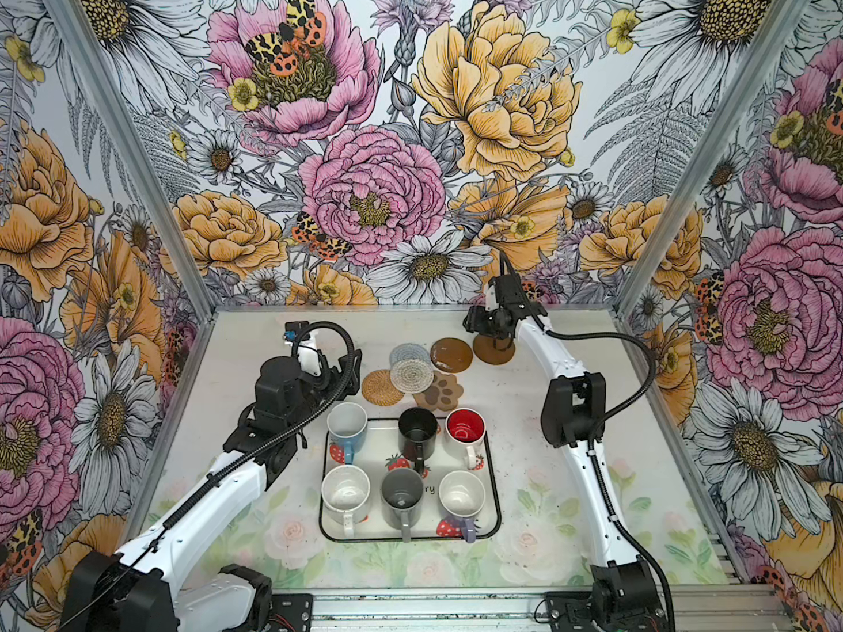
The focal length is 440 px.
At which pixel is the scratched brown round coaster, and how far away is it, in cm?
(451, 355), 114.6 cm
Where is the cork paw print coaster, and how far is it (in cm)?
(444, 392), 106.0 cm
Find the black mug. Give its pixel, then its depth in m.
(417, 427), 0.935 m
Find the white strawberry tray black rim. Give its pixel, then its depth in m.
(381, 494), 0.787 m
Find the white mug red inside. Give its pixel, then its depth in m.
(464, 429), 0.965 m
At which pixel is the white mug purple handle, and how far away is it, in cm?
(461, 494), 87.1 cm
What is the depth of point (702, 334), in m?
0.972
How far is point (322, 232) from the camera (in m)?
1.101
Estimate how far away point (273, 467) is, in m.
0.592
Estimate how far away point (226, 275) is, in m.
1.207
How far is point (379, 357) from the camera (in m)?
1.129
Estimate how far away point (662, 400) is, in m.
1.112
